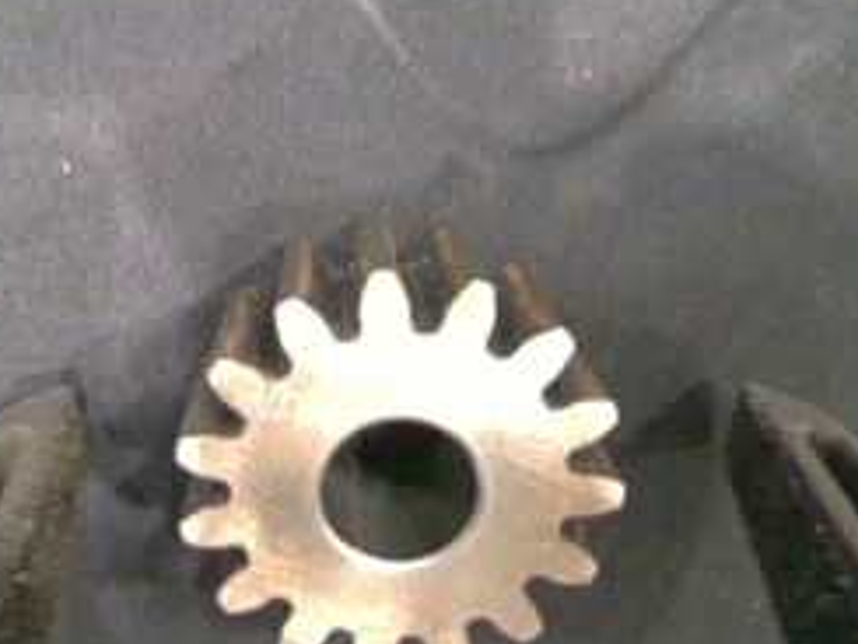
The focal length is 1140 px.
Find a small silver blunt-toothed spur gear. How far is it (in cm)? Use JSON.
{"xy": [379, 537], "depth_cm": 11.0}
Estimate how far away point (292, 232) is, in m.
0.118
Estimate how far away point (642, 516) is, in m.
0.132
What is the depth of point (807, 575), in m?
0.102
